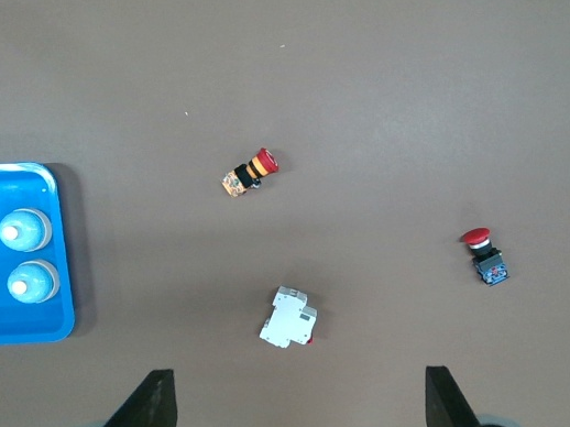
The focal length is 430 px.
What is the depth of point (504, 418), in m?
0.66
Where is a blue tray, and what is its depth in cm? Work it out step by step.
Location: (3, 186)
Opposite edges: (24, 163), (24, 342)
Size in pixels = 342 − 163 = 179 px
Real size ≈ 26.4 cm
Distance = focal length × real size / size in pixels = 430 × 26.4 / 179 = 63.4 cm
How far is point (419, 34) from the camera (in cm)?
59.0
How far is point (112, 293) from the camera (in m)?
0.64
